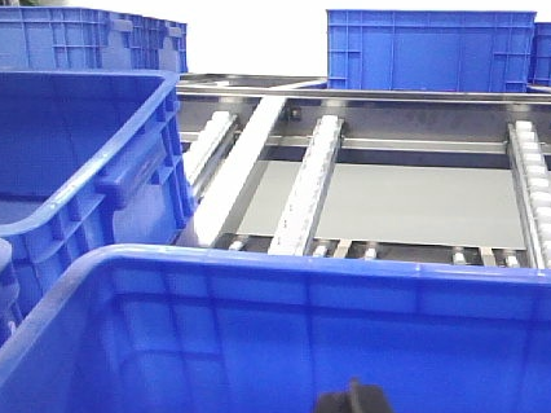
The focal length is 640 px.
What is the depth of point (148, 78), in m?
0.69
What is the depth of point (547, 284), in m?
0.38
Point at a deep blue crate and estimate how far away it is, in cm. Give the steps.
Location: (402, 51)
Edges: (328, 49), (529, 52)
Size in the image = √((529 - 328)² + (52 - 49)²) = 201 px
True size ≈ 42.5 cm
Distance = focal length × true size / size in the image = 640 × 42.5 / 201 = 135.3 cm
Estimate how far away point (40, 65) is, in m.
1.46
